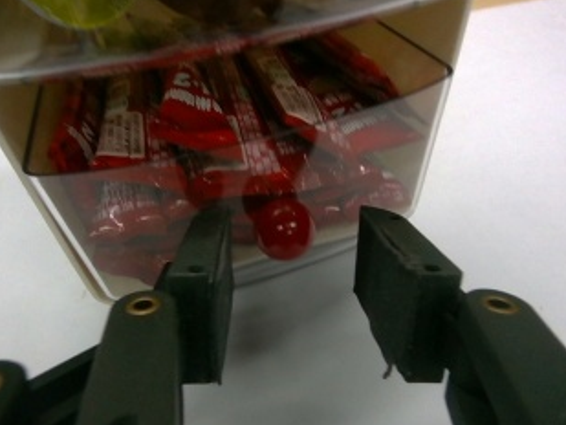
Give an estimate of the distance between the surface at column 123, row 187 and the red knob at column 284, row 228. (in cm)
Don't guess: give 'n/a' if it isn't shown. 4.9 centimetres
